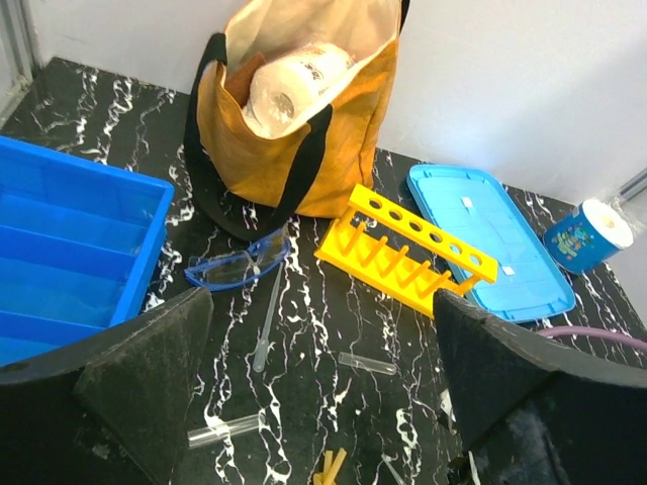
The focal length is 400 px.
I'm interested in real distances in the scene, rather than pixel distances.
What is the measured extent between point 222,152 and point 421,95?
42.4 cm

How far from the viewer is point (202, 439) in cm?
38.1

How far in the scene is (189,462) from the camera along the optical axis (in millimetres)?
366

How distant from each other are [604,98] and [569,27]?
17.9 centimetres

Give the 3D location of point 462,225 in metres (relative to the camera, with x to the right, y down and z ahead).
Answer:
(0.251, -0.037, 0.717)

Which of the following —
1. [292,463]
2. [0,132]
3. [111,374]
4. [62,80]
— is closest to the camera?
[111,374]

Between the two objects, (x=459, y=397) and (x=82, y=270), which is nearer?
(x=459, y=397)

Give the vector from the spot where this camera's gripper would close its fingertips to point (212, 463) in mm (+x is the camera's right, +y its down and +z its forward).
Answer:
(-105, 188, 223)

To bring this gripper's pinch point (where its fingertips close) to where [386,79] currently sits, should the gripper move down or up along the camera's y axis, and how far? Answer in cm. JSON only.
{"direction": "up", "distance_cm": 20.9}

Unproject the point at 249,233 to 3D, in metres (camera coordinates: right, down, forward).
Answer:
(-0.102, -0.017, 0.533)

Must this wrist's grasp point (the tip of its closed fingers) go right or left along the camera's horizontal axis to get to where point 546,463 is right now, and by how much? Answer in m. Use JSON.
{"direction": "right", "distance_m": 0.044}

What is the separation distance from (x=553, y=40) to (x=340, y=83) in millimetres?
457

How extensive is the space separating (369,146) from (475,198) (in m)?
0.316

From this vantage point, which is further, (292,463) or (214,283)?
(214,283)

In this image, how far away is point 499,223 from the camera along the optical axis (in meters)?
0.761

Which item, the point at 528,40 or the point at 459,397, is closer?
the point at 459,397

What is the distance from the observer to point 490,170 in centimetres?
84.5

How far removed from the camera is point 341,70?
0.483 m

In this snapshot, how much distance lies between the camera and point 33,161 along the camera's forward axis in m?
0.409

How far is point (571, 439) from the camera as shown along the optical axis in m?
0.066

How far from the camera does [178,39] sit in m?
0.603

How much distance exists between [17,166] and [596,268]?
0.988 meters

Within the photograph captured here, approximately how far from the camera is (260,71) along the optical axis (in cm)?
48.4

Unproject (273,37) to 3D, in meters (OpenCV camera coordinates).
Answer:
(-0.064, -0.260, 0.488)

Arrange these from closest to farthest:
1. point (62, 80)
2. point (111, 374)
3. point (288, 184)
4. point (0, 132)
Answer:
point (111, 374) < point (288, 184) < point (0, 132) < point (62, 80)

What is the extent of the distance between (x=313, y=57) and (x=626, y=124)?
2.175 feet

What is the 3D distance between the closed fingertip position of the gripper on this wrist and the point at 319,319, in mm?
365
